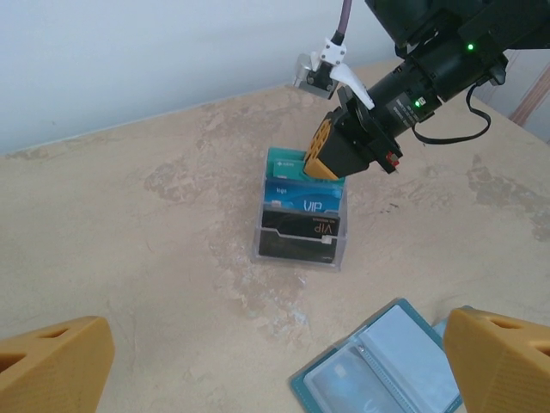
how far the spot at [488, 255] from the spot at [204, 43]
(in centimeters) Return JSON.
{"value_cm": 54.9}
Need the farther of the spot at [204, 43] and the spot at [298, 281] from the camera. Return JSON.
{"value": "spot at [204, 43]"}
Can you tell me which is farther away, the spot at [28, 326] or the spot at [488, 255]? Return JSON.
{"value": "spot at [488, 255]"}
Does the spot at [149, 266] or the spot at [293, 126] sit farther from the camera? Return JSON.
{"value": "spot at [293, 126]"}
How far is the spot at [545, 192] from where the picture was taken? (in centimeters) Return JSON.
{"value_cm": 51.5}
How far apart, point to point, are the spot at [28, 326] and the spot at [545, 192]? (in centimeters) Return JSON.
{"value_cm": 70.6}
